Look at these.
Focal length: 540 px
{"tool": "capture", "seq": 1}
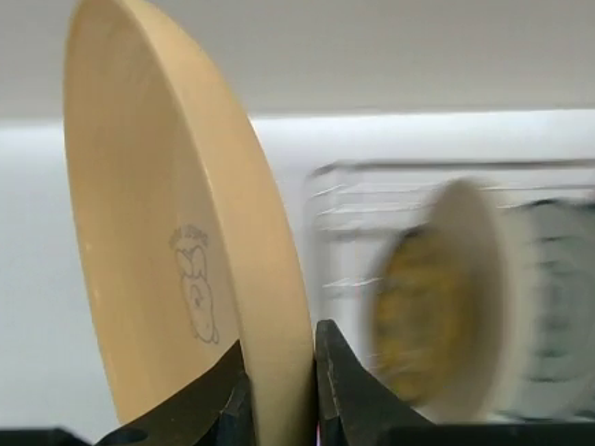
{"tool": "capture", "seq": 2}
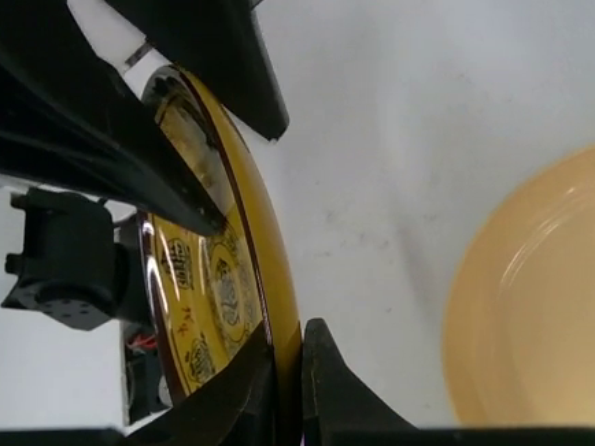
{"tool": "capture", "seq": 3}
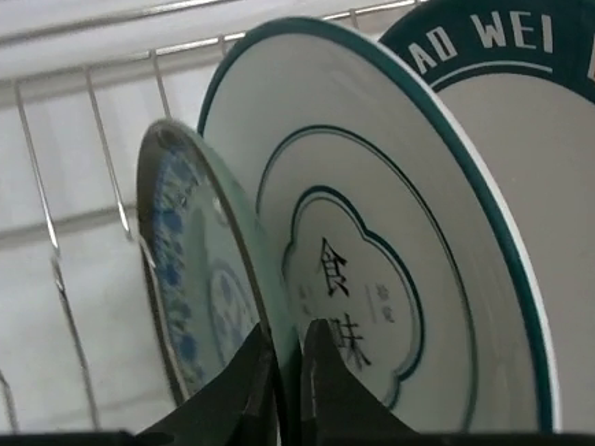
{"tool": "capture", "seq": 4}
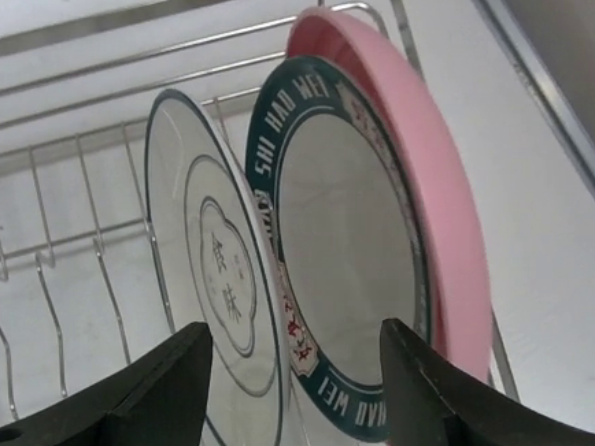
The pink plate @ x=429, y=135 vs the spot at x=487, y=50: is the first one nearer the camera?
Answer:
yes
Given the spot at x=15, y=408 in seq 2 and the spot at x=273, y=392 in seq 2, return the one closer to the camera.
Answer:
the spot at x=273, y=392 in seq 2
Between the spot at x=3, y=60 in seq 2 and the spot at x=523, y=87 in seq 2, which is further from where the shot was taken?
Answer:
the spot at x=523, y=87 in seq 2
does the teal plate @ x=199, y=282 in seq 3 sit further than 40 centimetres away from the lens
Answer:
no
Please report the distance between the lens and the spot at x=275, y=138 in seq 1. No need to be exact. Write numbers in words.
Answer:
sixty-two centimetres
